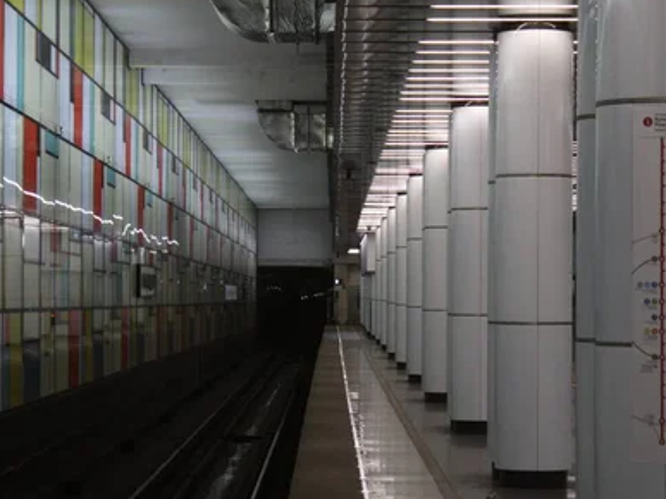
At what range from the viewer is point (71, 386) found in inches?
889

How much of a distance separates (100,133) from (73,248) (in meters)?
3.52

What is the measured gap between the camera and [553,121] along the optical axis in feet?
44.2

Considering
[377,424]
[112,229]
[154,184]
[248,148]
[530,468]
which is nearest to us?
[530,468]

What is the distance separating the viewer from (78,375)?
23205mm

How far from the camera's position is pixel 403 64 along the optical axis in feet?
52.2

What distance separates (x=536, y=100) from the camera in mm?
13465

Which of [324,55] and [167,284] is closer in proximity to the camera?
[324,55]

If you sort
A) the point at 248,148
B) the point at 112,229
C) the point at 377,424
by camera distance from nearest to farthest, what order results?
the point at 377,424 < the point at 112,229 < the point at 248,148

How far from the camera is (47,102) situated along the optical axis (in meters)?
20.9

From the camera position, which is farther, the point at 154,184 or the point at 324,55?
the point at 154,184

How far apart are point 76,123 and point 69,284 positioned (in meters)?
2.92

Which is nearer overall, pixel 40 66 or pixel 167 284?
pixel 40 66

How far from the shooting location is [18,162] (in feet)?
62.0

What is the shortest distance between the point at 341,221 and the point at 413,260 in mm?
17699

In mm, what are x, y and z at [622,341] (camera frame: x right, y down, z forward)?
(1685, 537, 7679)

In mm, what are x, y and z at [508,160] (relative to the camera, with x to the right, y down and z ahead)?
(1805, -912, 13535)

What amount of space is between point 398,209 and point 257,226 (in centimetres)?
3409

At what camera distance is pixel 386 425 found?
21.0 metres

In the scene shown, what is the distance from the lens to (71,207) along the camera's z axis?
74.0 ft

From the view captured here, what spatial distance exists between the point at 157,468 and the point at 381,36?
844cm

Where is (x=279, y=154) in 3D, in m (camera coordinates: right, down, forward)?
(-1.90, -3.40, 46.51)

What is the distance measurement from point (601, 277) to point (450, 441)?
10.8m
